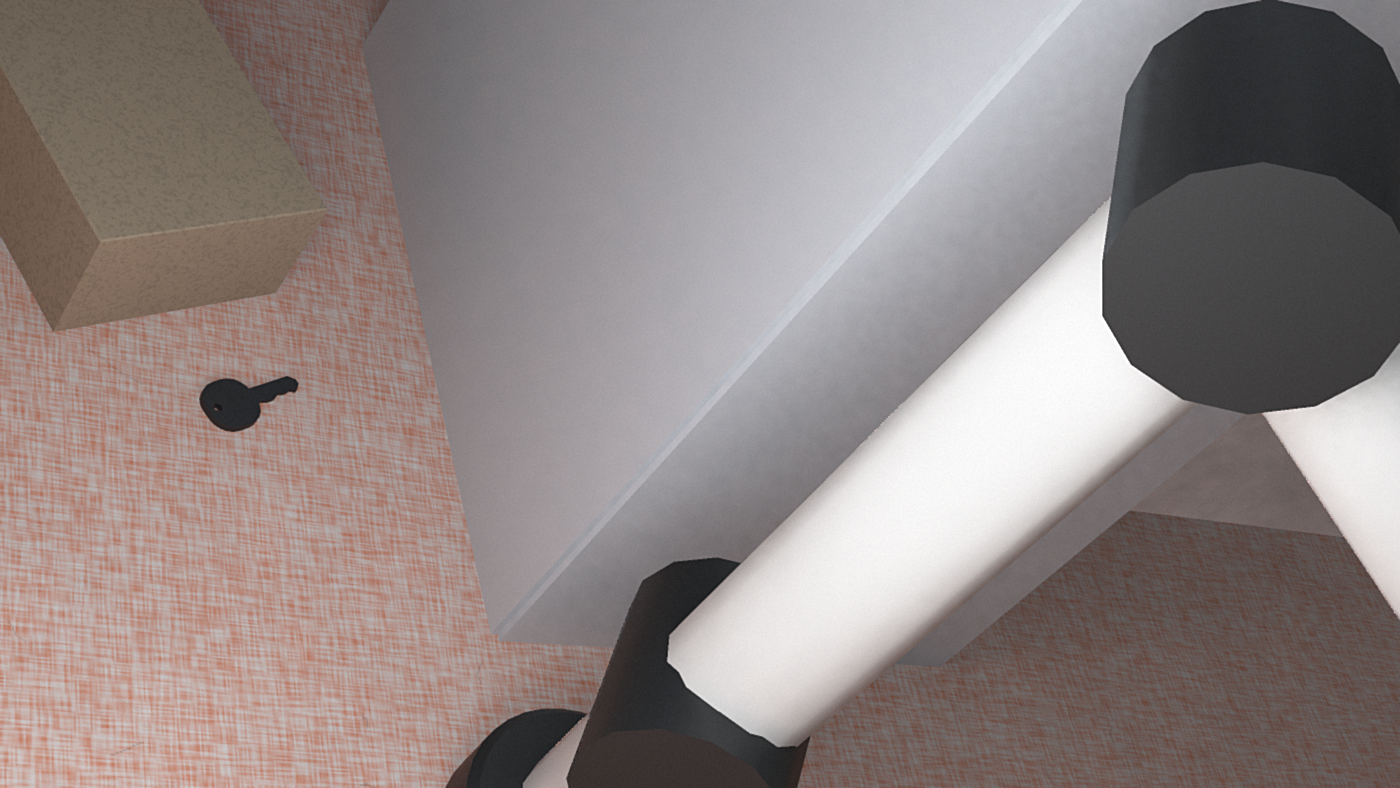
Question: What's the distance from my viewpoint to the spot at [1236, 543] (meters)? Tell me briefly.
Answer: 1.273 meters from the camera.

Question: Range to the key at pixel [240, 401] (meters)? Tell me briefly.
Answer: 0.902 meters, roughly.

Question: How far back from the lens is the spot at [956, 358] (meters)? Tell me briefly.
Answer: 0.632 meters from the camera.

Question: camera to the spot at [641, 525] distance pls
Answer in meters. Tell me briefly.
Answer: It's roughly 0.851 meters from the lens.

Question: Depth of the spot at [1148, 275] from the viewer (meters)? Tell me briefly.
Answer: The camera is 0.544 meters from the spot at [1148, 275].

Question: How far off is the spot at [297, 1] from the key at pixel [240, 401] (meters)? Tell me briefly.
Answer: About 0.292 meters, straight-line.

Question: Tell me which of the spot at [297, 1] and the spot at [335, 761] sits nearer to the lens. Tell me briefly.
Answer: Looks like the spot at [335, 761].

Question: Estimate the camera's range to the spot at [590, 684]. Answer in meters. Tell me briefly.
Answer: Approximately 0.918 meters.

